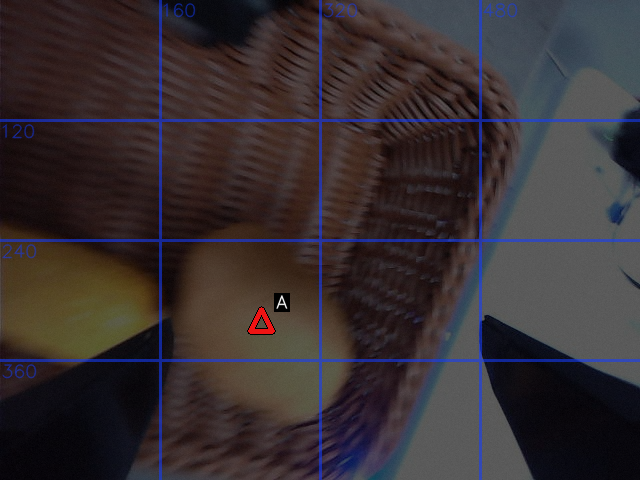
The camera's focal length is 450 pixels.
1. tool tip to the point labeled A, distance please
about 7.9cm
